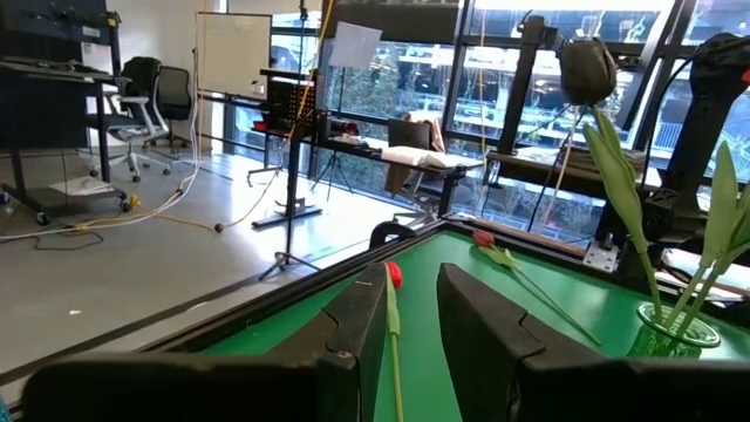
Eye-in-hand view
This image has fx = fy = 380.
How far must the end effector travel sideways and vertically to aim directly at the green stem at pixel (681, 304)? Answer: It needs 21.3 centimeters right and 10.1 centimeters down.
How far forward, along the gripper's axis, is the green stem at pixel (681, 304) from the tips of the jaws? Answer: The green stem at pixel (681, 304): 14.2 centimeters.
